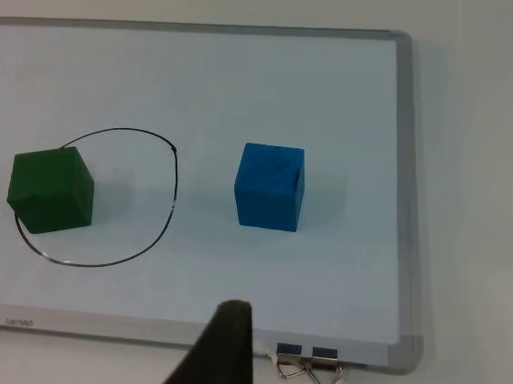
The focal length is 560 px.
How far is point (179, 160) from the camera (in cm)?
52.3
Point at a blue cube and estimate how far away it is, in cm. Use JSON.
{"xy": [270, 186], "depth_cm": 42.8}
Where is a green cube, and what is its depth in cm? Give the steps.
Position in the image: (50, 191)
Endpoints: (7, 197), (93, 183)
Span in pixels = sqrt((93 - 7)**2 + (197 - 183)**2) = 87 px
Real span ~ 7.3 cm
Distance = focal length * real span / span in pixels = 560 * 7.3 / 87 = 47.0 cm
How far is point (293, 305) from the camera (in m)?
0.422
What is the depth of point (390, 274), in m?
0.435
